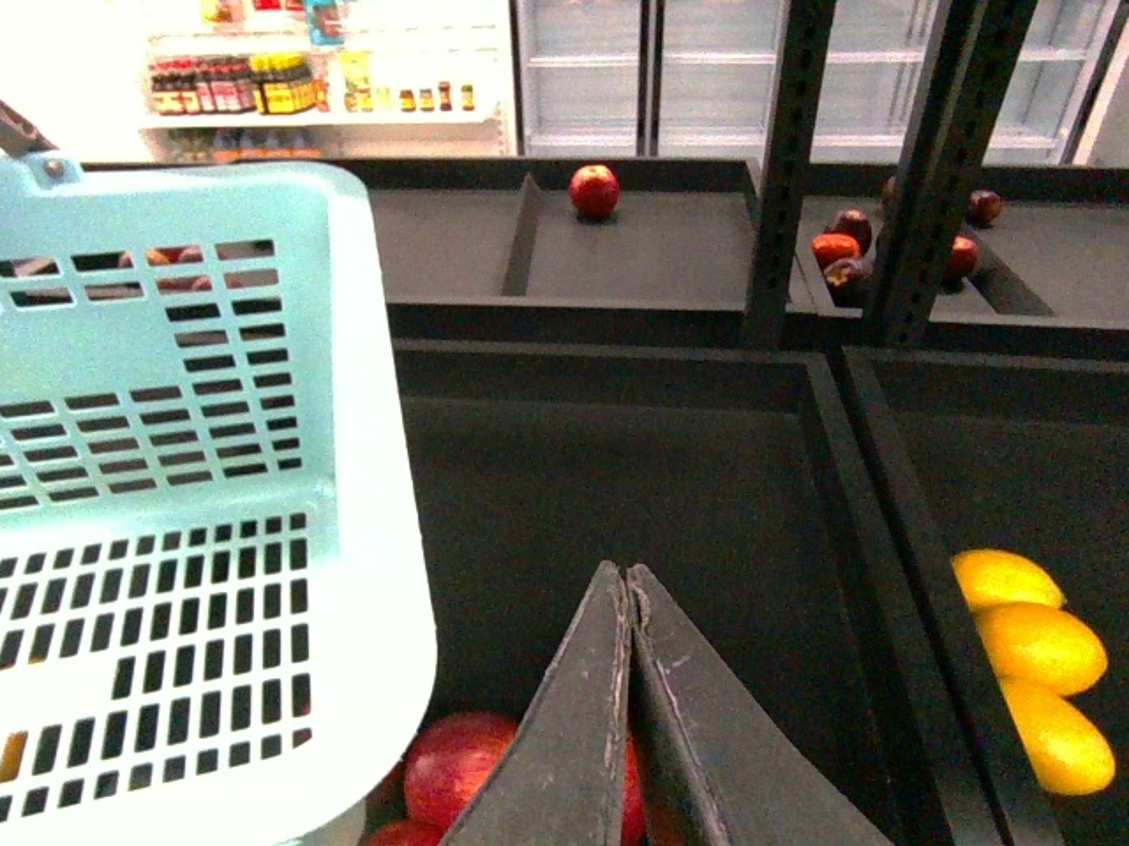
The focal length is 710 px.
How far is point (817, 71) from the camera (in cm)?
67.4
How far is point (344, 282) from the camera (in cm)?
25.9
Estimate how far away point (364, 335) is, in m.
0.239
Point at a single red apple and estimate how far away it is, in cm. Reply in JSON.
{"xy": [597, 189], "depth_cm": 135.7}
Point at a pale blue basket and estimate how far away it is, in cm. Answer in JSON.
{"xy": [214, 263], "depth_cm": 31.9}
